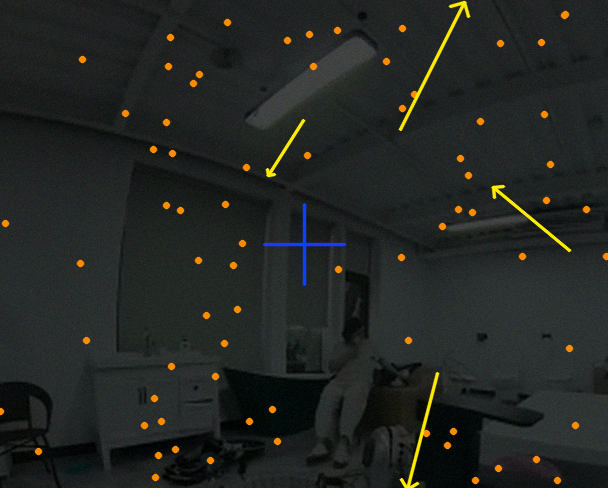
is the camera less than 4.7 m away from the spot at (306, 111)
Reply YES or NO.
YES.
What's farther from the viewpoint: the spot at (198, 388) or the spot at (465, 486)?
My answer is the spot at (198, 388).
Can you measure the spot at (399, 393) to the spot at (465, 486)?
2.85 m
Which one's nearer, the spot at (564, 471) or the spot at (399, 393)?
Pretty sure it's the spot at (564, 471).
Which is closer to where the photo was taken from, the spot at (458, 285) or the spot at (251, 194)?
The spot at (251, 194).
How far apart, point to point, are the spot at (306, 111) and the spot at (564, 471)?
Roughly 3.08 m in a straight line.
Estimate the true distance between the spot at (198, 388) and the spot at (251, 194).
2.19 m
